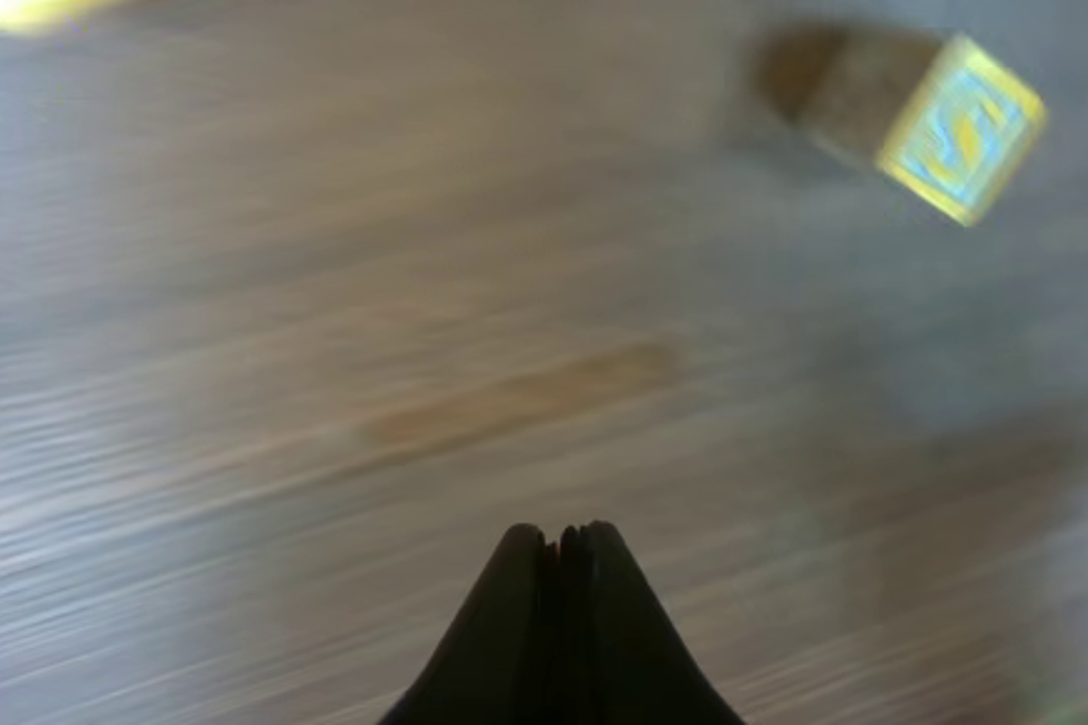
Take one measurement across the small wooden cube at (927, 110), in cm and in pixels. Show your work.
Physical span ≈ 3.0 cm
Opposite edges: (892, 176), (966, 38)
Span in pixels = √((966 − 892)² + (176 − 38)²) = 157 px
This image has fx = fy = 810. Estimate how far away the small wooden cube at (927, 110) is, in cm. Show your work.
Distance = focal length × physical span / span in pixels = 810 × 3.0 / 157 = 15.5 cm
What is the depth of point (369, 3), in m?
0.152
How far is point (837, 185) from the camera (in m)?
0.197
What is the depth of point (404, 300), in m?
0.178
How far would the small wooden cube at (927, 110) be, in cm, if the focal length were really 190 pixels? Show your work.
Distance = focal length × physical span / span in pixels = 190 × 3.0 / 157 = 3.6 cm
